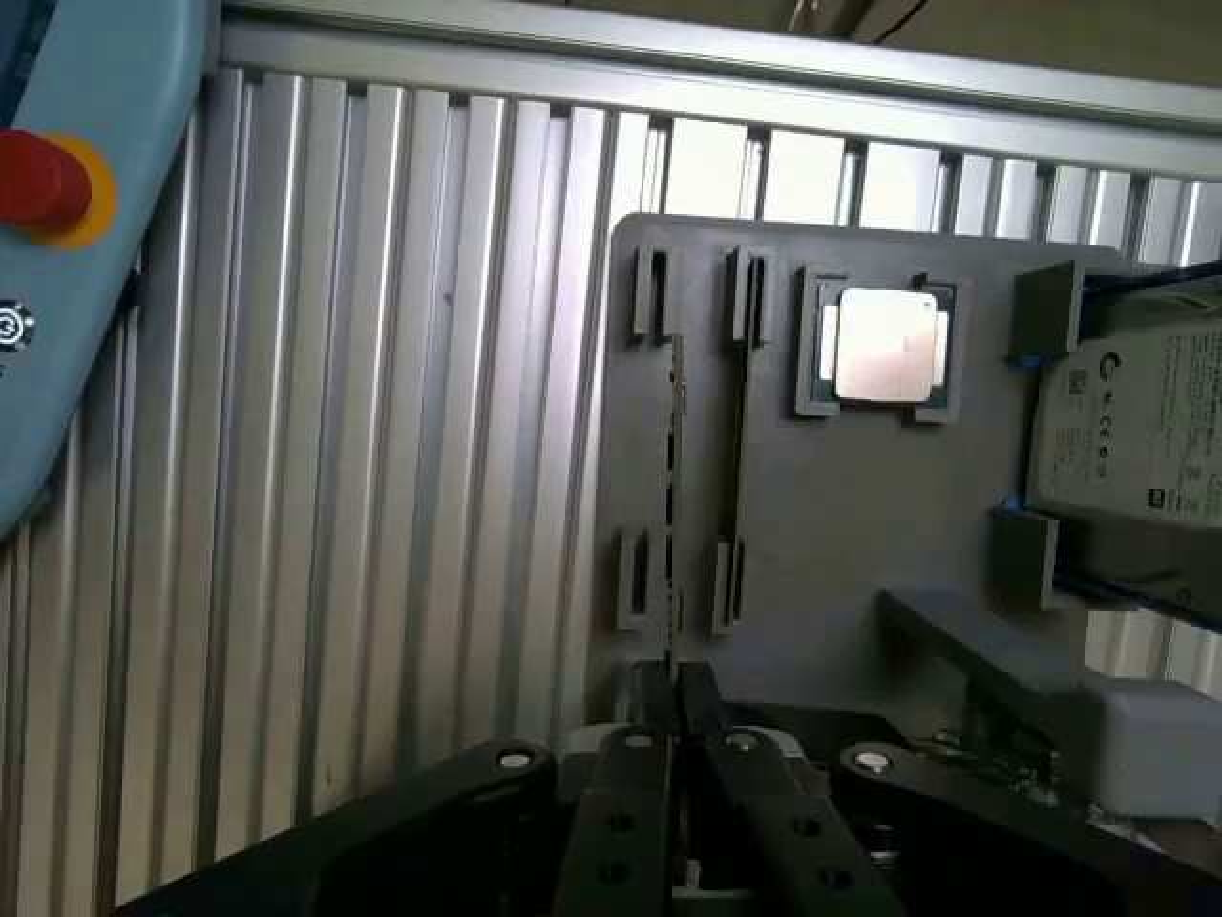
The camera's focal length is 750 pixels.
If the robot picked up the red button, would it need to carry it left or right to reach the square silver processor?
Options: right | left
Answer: right
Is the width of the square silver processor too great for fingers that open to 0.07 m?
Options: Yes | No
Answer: No
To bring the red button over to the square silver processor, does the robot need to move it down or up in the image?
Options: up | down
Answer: down
